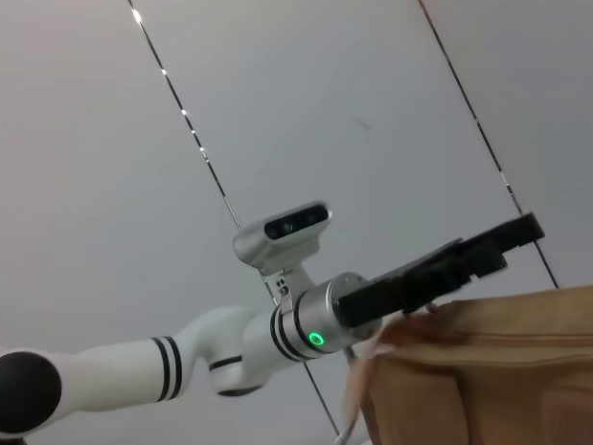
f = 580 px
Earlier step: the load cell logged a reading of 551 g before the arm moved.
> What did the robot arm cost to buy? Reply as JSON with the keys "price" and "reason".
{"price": null, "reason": "The photo can't show what it cost."}
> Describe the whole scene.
A white robot arm with black bands and a glowing green ring reaches across the view, with a camera mounted near its black gripper. The gripper is by a tan, bag-like item at the lower right. Behind them is a plain grey surface crossed by thin dark lines.
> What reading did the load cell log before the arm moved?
551 g
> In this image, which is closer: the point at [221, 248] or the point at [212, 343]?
It's the point at [212, 343].
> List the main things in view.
Robot arm, mounted camera, black gripper, tan bag-like item, grey background
